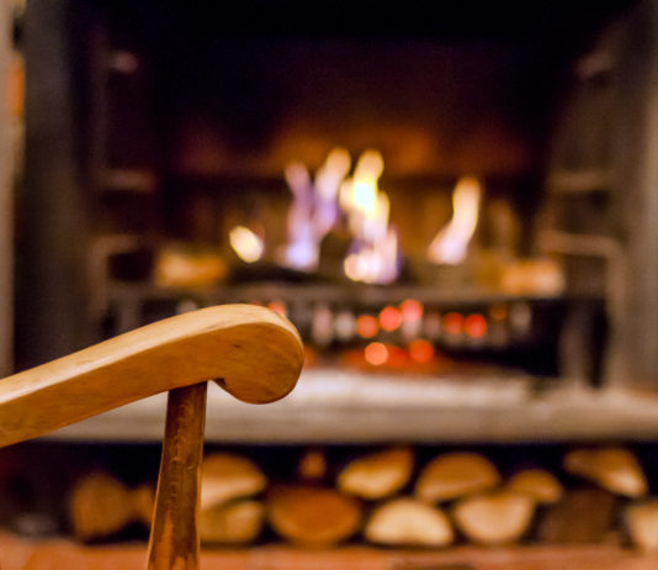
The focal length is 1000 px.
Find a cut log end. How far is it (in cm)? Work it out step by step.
Pixel: (409, 524)
Edge pixels: (367, 522), (451, 528)
Size in pixels = sqrt((451 - 367)^2 + (528 - 522)^2) = 84 px
Real size ≈ 10.5 cm
Depth = focal length * real size / size in pixels = 1000 * 10.5 / 84 = 125.0 cm
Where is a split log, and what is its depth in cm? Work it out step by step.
Pixel: (312, 515)
Edge pixels: (266, 507), (360, 522)
Size in pixels = sqrt((360 - 266)^2 + (522 - 507)^2) = 95 px
Real size ≈ 11.9 cm
Depth = focal length * real size / size in pixels = 1000 * 11.9 / 95 = 125.3 cm
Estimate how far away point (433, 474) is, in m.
1.255
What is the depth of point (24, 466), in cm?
125.6
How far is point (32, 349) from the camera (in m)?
1.255
